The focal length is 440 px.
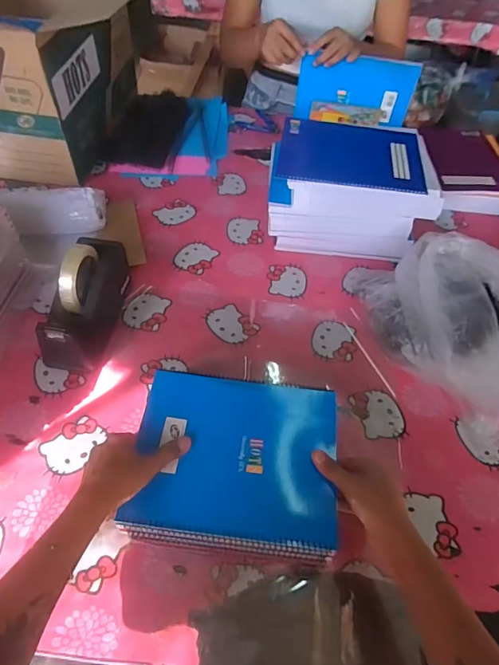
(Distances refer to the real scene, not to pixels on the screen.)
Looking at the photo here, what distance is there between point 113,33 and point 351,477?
1.091 meters

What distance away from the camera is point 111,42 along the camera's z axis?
40.69 inches

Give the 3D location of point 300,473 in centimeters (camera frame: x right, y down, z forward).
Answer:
(6.1, 16.8, 53.0)

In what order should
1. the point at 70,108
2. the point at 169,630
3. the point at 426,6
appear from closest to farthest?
the point at 169,630, the point at 70,108, the point at 426,6

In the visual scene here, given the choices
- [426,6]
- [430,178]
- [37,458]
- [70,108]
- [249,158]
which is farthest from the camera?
[426,6]

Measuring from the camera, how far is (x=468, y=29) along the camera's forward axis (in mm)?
1828

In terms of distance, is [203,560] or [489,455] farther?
[489,455]

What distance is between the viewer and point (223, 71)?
7.664ft

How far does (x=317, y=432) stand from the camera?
55.9 centimetres

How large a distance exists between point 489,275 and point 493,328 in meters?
0.115

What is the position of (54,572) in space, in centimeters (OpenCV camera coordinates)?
(-17.5, 21.5, 39.9)

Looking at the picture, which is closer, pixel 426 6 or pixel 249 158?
pixel 249 158

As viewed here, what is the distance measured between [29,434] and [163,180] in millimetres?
627

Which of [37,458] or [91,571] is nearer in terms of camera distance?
[91,571]

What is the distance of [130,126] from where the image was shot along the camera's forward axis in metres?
1.096

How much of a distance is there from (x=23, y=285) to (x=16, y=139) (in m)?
0.358

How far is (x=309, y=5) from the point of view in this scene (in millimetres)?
1045

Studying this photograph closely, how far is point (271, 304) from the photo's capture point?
787mm

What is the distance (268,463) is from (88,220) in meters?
0.569

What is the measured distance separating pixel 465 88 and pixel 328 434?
89.65 inches

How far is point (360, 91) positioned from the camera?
101.4 cm

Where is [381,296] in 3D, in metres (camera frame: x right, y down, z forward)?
(0.221, -0.061, 0.744)

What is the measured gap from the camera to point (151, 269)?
2.691 ft
